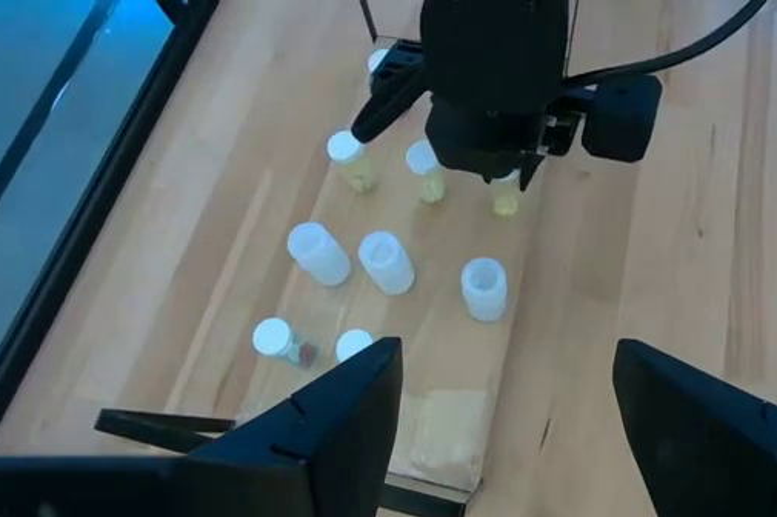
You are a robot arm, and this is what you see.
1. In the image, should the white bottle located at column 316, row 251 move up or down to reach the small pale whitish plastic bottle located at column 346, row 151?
up
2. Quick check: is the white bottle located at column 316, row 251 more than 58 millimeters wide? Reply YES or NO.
NO
